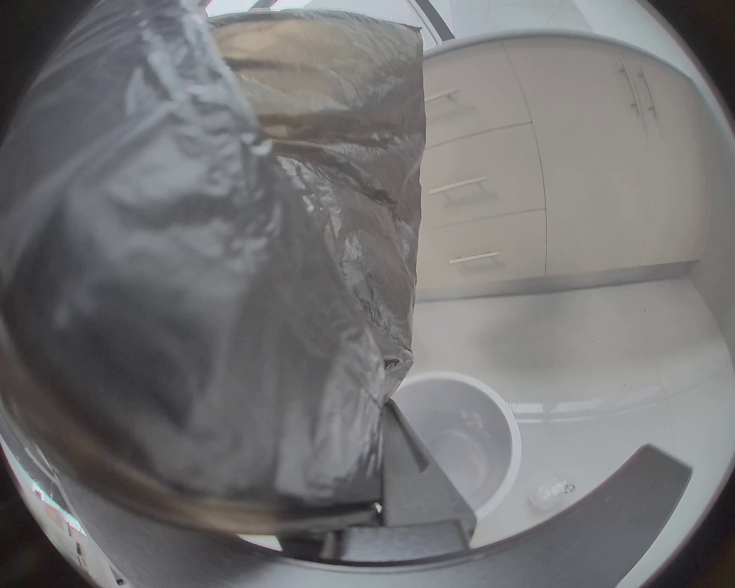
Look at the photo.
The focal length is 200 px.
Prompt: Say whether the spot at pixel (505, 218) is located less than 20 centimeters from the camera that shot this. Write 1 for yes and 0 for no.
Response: 0

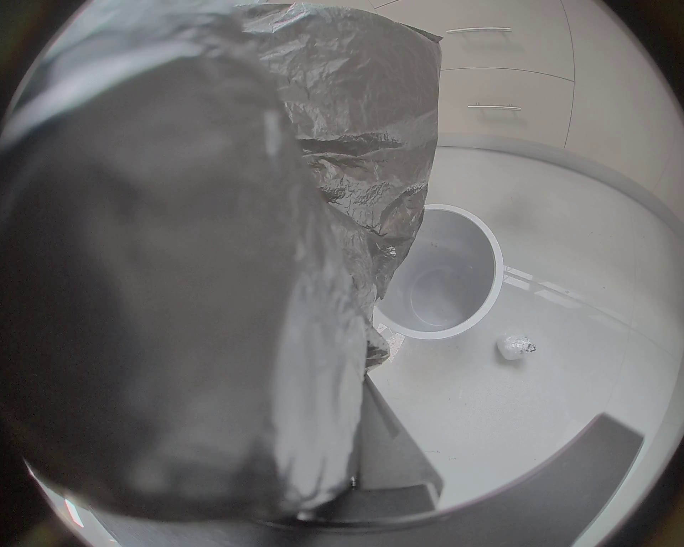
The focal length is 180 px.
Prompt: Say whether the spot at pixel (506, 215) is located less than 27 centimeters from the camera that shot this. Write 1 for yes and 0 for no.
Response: 0

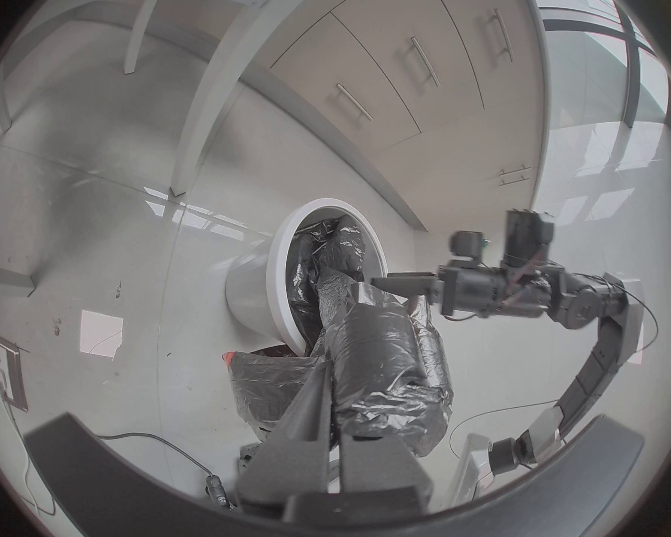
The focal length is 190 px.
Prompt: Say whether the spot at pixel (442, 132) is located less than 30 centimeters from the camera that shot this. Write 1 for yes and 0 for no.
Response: 0

